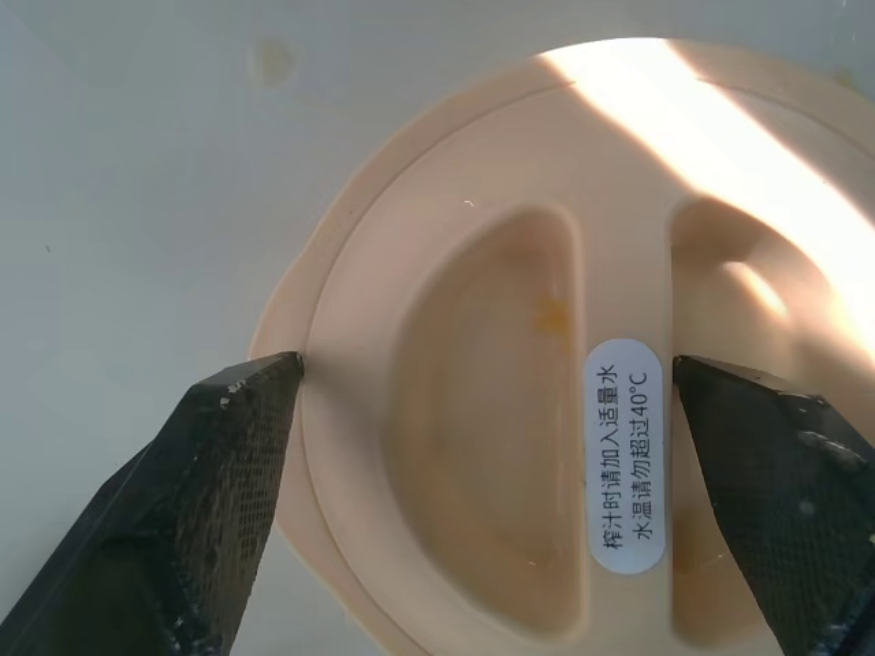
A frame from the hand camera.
- If the two vertical halves of the frame changed places, would the pale yellow lid be found to the left of the centre line?
= yes
- If the photo were rotated 180 degrees, which side would the pale yellow lid end up on, right or left?
= left
